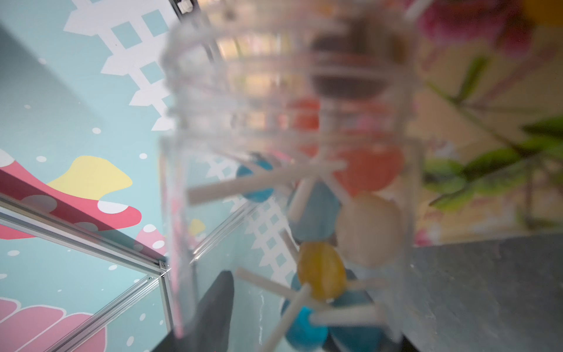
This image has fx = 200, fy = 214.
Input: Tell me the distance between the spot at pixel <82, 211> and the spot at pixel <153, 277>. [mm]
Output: 306 mm.
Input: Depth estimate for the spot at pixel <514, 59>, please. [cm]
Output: 4.3 cm.
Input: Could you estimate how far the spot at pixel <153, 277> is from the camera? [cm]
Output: 63.2 cm.
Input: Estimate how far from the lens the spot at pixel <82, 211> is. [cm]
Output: 44.0 cm.
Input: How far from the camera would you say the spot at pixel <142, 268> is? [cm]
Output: 57.6 cm.
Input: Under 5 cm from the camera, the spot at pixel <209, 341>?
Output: No.
